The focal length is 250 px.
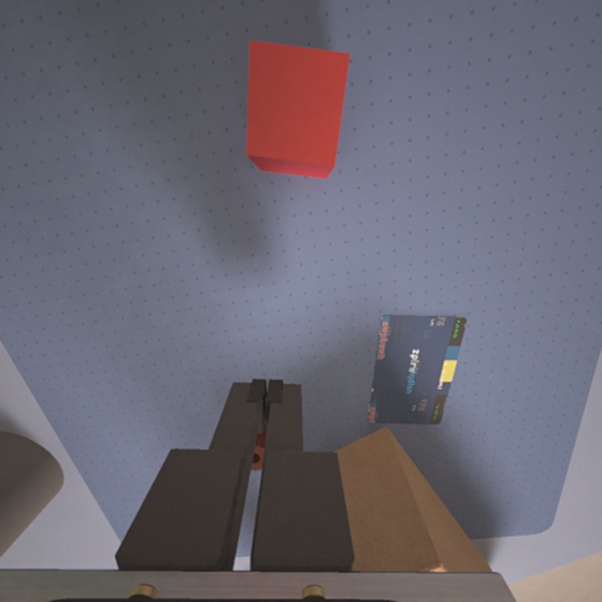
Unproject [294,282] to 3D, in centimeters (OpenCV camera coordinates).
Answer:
(-0.4, -1.1, 15.0)

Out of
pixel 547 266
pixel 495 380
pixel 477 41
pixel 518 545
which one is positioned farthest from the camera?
pixel 518 545

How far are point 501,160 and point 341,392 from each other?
164 millimetres

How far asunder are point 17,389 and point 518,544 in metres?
0.440

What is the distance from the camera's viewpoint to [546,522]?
0.716ft

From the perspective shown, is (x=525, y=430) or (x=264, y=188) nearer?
(x=264, y=188)

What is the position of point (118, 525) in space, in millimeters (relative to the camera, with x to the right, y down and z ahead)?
(-166, 204, 225)

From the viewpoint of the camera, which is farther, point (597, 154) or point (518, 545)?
point (518, 545)

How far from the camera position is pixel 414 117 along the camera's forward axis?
4.82 inches

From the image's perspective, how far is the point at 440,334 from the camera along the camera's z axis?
0.160 m

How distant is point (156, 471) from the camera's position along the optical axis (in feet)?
0.665

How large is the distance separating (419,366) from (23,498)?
294mm

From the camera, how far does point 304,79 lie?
3.52 inches

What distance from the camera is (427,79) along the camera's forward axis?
0.117 meters

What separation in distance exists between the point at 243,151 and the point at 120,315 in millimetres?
126

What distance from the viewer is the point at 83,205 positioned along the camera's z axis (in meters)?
0.137

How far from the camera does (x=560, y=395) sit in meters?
0.175
